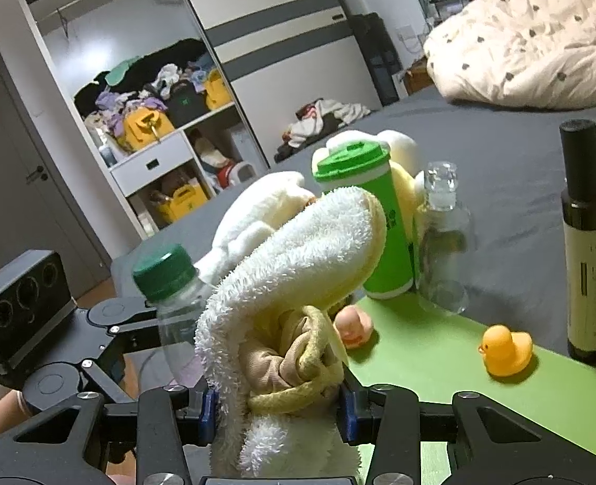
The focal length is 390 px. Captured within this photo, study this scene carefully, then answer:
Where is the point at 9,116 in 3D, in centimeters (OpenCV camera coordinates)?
(-195.5, -91.7, 205.2)

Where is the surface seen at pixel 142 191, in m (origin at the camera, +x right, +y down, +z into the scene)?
(-0.975, -0.333, 2.323)

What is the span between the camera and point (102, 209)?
2.48m

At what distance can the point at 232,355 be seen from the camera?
0.354 feet

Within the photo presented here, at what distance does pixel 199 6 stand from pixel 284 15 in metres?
0.57

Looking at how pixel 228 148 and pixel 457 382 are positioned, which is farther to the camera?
pixel 228 148

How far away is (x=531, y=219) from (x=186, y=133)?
230.9 centimetres

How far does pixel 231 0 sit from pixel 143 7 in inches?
26.78

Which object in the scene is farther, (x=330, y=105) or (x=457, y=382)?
(x=330, y=105)

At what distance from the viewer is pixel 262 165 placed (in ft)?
8.60

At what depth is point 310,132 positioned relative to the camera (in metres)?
2.31

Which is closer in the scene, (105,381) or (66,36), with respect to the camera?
(105,381)

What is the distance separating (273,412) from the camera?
0.336 feet

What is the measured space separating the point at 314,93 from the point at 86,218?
1.79 meters

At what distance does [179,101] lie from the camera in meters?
2.27

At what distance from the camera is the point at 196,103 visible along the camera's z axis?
2321mm

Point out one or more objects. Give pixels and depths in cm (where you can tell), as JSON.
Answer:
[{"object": "green mat", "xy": [462, 384]}, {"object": "wardrobe", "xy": [185, 85], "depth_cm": 226.7}]

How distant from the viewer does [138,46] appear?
231.7cm
